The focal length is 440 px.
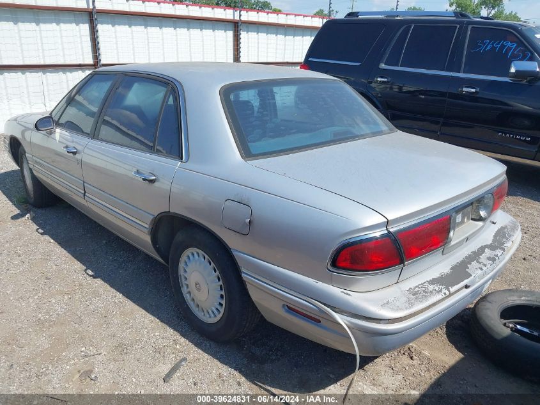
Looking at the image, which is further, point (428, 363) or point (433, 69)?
point (433, 69)

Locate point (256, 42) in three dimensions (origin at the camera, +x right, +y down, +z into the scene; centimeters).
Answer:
(-41, -483, 1328)

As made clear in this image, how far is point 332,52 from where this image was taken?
6715mm

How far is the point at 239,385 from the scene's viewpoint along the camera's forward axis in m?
2.45

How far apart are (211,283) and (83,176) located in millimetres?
1674

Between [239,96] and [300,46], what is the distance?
12903 mm

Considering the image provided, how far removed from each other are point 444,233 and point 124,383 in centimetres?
192

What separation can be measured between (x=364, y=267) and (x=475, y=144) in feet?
14.3

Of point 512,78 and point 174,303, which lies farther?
point 512,78

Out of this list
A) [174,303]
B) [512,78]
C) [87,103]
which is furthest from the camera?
[512,78]

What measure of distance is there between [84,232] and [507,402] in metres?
3.79

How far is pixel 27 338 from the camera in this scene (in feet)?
9.32

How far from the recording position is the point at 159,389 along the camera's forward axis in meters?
2.43

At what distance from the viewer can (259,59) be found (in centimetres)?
1355

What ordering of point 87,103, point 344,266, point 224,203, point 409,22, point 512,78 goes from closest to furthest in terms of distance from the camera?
1. point 344,266
2. point 224,203
3. point 87,103
4. point 512,78
5. point 409,22

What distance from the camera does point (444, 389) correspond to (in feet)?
8.00

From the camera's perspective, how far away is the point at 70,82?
372 inches

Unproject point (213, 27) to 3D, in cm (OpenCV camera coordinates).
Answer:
(-154, -477, 1202)

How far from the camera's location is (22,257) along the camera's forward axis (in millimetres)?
3881

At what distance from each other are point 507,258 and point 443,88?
358 centimetres

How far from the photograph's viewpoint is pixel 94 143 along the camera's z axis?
3.46 meters

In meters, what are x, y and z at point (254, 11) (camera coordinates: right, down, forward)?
(-0.46, -5.77, 13.27)

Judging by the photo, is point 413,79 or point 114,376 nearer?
point 114,376
